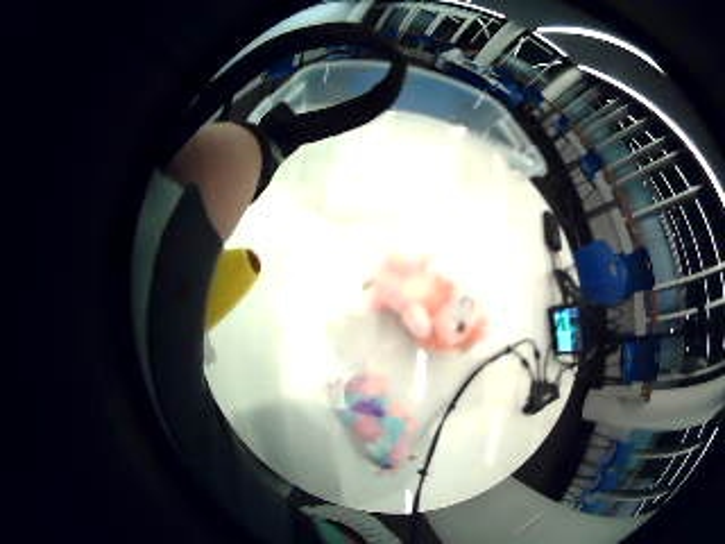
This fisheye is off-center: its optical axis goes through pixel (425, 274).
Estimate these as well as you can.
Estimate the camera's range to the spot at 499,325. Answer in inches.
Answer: 13.2
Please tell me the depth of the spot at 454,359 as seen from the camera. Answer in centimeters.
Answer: 28.2
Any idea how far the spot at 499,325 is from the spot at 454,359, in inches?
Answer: 4.6
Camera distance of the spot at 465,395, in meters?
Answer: 0.274
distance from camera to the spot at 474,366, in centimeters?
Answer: 29.3
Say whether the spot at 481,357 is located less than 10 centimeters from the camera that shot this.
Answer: no
